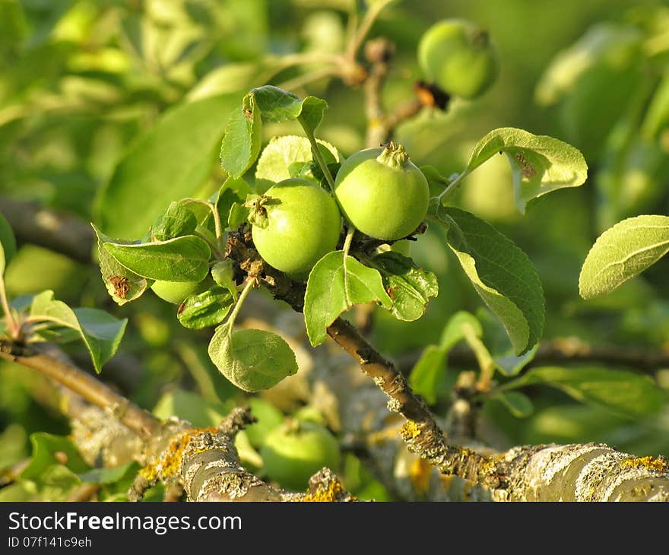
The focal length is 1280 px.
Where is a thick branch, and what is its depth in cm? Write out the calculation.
Pixel: (223, 468)
Edges: (153, 458), (349, 494)
Size in pixels = √((349 − 153)² + (494 − 458)²) = 199 px
Physical size ≈ 6.8 cm
Distance = focal length × physical size / size in pixels = 1280 × 6.8 / 199 = 43.7 cm
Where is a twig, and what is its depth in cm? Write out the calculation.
Pixel: (413, 412)
Edges: (332, 324), (492, 486)
Size in pixels = √((492 − 332)² + (486 − 324)²) = 228 px
Physical size ≈ 7.5 cm
Distance = focal length × physical size / size in pixels = 1280 × 7.5 / 228 = 42.1 cm
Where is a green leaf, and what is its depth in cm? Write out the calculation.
Pixel: (499, 276)
Edges: (451, 207), (538, 338)
Size in pixels = √((538 − 451)² + (338 − 207)²) = 157 px
Physical size ≈ 5.1 cm
Distance = focal length × physical size / size in pixels = 1280 × 5.1 / 157 = 41.6 cm
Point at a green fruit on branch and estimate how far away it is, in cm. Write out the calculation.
Pixel: (296, 226)
Edges: (284, 271), (307, 179)
Size in pixels = √((307 − 284)² + (271 − 179)²) = 95 px
Physical size ≈ 2.9 cm
Distance = focal length × physical size / size in pixels = 1280 × 2.9 / 95 = 39.1 cm
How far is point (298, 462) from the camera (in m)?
0.52
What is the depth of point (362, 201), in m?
0.38
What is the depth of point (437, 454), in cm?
42.8
